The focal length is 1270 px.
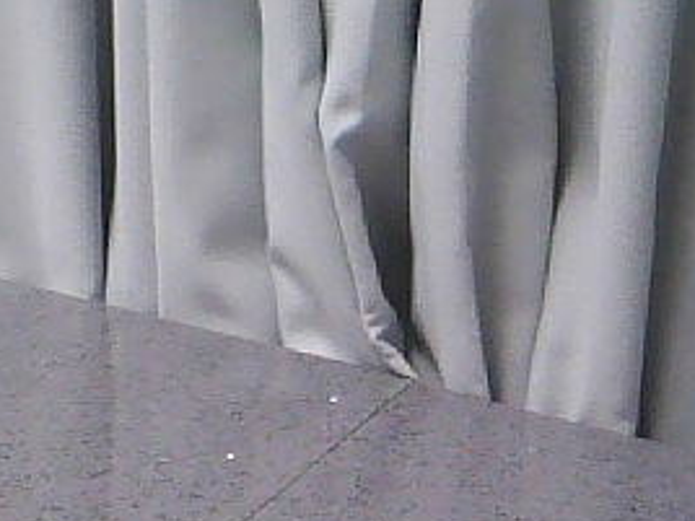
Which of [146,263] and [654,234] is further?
[146,263]

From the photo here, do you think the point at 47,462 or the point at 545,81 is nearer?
the point at 47,462

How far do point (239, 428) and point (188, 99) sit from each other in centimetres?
19.3

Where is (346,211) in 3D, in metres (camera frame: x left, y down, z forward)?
(0.001, -0.025, 0.654)

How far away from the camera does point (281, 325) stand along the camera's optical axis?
0.719 meters

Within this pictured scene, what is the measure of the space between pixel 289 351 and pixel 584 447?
0.591 feet

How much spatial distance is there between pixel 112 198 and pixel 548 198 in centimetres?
27.2

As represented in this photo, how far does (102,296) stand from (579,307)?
298 mm

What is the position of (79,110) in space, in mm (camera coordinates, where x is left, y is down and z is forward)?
(158, -88, 744)

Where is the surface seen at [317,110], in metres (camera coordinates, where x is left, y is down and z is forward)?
(0.015, -0.077, 0.651)

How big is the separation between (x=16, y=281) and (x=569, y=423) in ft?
1.178

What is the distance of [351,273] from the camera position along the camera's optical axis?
676 millimetres

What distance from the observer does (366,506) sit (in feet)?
1.782

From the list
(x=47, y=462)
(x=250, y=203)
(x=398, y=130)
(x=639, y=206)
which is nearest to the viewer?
(x=47, y=462)

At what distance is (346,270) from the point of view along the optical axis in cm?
67.6

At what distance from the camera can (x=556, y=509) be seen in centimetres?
55.3

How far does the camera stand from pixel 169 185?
713 millimetres

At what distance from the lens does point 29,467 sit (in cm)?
55.5

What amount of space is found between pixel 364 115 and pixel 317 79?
3.4 cm

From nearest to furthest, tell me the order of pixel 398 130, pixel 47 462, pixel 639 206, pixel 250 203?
pixel 47 462 < pixel 639 206 < pixel 398 130 < pixel 250 203

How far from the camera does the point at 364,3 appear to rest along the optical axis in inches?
24.30

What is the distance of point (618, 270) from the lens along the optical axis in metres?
0.617
